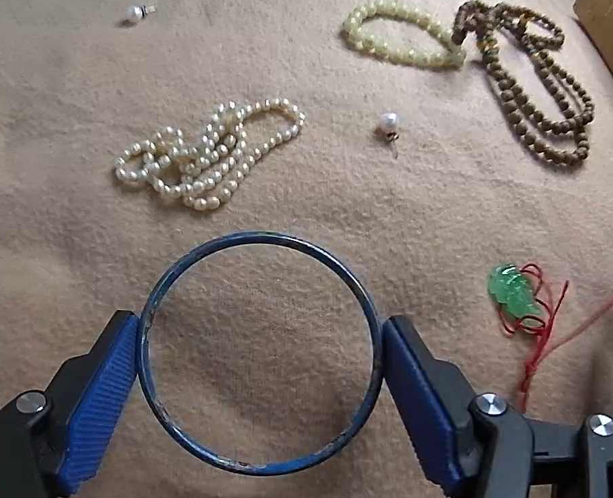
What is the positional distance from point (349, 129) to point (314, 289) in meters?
0.069

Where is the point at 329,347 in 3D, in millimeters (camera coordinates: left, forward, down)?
(-8, 134, 32)

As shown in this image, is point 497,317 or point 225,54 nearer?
point 497,317

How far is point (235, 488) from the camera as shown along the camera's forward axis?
4.44 inches

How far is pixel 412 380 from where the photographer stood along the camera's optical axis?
9.4cm

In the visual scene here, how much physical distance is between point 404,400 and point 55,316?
110 mm

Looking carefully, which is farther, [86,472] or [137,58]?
[137,58]

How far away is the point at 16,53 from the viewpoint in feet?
0.495

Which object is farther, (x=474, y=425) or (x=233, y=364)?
(x=233, y=364)

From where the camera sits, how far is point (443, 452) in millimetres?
73

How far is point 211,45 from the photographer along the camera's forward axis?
0.171 m

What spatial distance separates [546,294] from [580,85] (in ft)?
0.487

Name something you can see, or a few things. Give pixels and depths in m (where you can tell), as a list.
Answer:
- blue bangle [188,274]
- pearl earring [389,124]: 0.165 m
- brown bead necklace [540,83]

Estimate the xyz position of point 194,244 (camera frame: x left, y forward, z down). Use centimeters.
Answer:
(3.8, 13.7, -0.1)

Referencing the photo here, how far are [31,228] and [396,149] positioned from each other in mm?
145

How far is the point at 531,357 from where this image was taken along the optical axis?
0.144 metres

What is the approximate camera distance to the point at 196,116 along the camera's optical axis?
15.5cm

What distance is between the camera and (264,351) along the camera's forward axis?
0.129m
